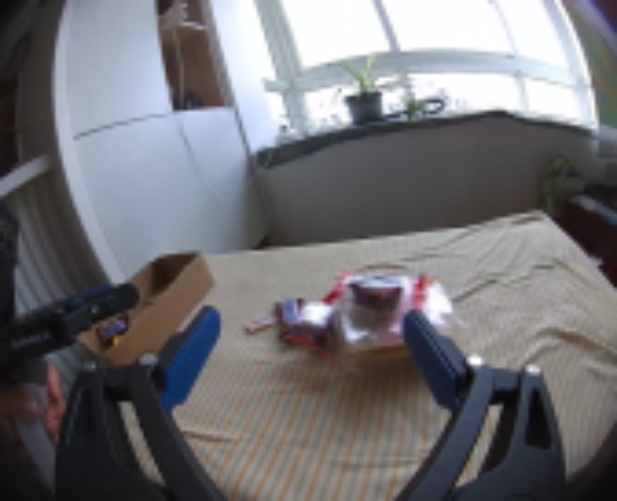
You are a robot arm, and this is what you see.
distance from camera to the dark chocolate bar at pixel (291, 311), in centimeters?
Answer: 27.2 centimeters
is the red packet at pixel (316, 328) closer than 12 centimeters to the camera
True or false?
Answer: False
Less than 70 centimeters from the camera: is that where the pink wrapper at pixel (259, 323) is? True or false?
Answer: True
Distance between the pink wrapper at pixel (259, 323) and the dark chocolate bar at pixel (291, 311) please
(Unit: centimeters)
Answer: 5.0 centimeters
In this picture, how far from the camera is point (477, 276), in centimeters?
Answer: 24.9 centimeters
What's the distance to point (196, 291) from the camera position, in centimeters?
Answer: 36.1 centimeters
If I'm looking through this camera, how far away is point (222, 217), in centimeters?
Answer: 69.9 centimeters
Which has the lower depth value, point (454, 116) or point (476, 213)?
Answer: Point (454, 116)
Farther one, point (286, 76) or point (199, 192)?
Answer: Point (286, 76)
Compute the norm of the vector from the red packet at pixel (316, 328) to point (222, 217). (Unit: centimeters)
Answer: 57.4 centimeters
